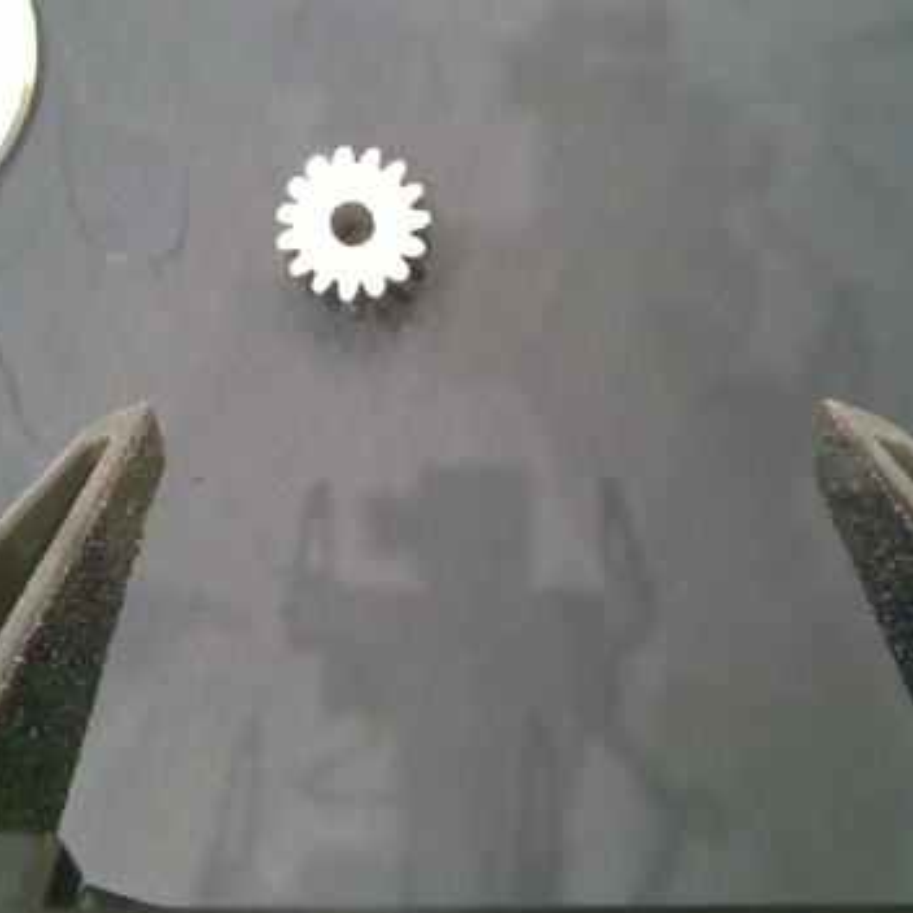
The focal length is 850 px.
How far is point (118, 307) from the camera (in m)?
0.311
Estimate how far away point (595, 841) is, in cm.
30.4
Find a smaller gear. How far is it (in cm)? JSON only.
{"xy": [354, 219], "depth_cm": 29.0}
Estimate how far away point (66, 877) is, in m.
0.064
